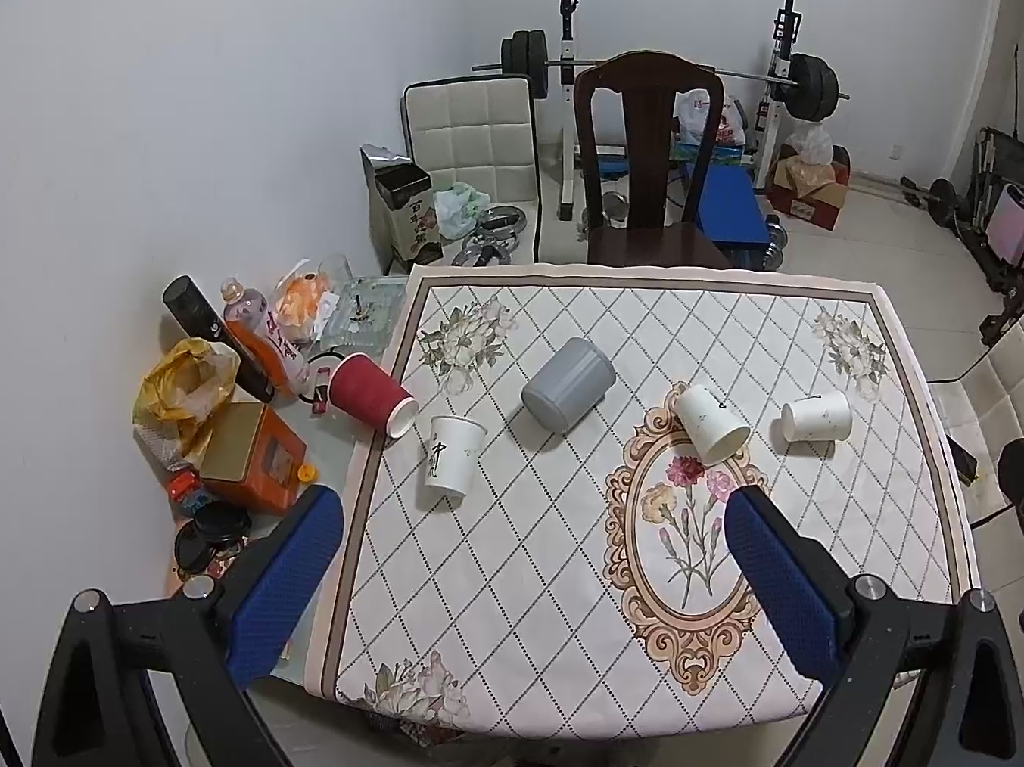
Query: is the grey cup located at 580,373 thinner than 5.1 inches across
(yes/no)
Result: Yes.
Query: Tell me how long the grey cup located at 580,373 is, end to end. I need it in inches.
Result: 4.6
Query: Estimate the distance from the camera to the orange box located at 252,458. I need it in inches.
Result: 19.1
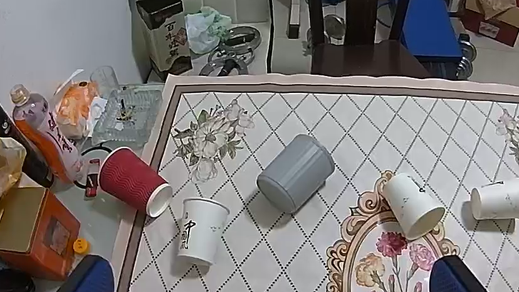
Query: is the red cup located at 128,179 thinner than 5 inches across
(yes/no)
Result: Yes.
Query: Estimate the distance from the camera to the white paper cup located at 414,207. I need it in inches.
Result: 21.0
